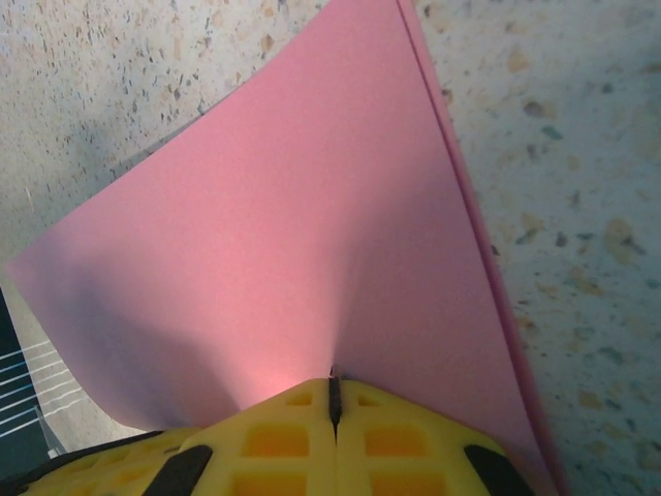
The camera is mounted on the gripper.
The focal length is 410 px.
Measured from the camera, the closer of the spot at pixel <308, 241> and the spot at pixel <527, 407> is the spot at pixel <527, 407>.
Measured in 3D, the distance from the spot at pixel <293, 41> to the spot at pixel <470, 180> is 4.4 centimetres.
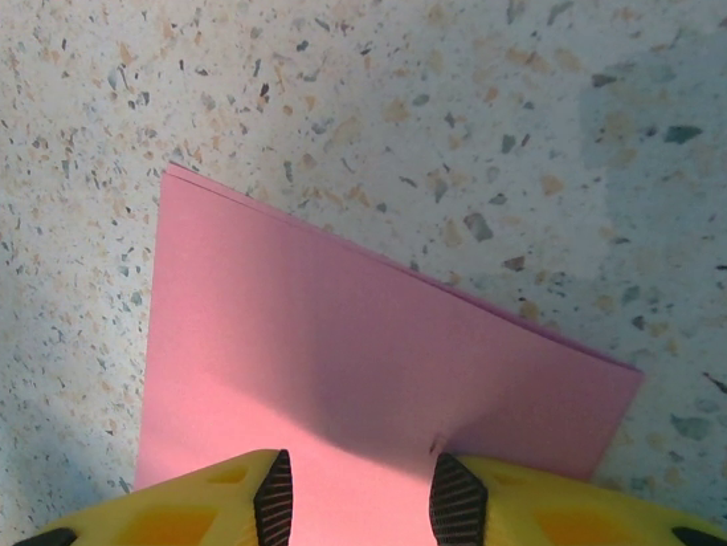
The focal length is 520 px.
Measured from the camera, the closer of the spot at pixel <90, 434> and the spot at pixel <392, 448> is the spot at pixel <392, 448>.
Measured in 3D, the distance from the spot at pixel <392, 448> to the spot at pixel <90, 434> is 9.7 centimetres.
